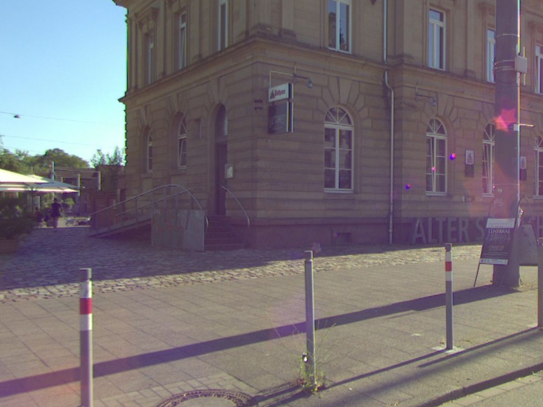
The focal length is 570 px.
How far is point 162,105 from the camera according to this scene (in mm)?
22725

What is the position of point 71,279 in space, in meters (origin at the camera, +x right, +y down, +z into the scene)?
(-3.57, 1.34, 10.93)

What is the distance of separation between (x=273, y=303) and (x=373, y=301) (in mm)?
1500

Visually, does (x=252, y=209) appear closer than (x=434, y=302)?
No

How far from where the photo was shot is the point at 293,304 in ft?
27.1

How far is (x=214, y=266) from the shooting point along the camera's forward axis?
12409 mm

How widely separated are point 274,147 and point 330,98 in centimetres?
254

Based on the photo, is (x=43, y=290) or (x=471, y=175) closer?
(x=43, y=290)

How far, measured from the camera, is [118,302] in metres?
8.65

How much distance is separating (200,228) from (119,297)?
21.9 ft

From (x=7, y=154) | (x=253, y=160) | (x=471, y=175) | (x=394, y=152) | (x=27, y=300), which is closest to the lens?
(x=27, y=300)

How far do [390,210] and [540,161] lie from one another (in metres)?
8.91

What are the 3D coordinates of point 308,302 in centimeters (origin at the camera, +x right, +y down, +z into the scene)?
(56, 142, 850)

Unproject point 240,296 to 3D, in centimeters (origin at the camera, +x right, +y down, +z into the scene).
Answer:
(-46, 139, 898)

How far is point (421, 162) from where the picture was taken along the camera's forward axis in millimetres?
19111

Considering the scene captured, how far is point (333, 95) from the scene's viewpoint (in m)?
17.8

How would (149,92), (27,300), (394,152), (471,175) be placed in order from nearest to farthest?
(27,300) < (394,152) < (471,175) < (149,92)

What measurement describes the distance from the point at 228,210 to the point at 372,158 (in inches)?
195

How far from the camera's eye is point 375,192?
18.7 m

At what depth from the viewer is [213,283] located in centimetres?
1034

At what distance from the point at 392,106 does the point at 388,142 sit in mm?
1222

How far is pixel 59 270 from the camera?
1235cm

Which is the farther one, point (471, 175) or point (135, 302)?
point (471, 175)
